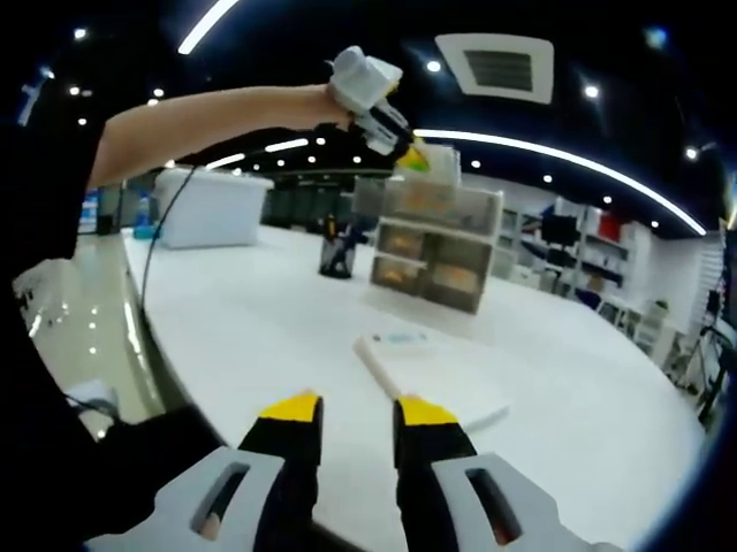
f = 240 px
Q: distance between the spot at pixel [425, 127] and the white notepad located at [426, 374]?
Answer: 4229 mm
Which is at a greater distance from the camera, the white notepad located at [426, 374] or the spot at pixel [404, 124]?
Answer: The spot at pixel [404, 124]
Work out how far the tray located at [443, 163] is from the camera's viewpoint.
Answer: 302 mm
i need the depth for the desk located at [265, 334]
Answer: 250 mm
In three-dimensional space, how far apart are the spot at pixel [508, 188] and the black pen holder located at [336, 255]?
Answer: 5306 mm
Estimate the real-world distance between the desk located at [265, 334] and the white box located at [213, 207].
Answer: 602 mm
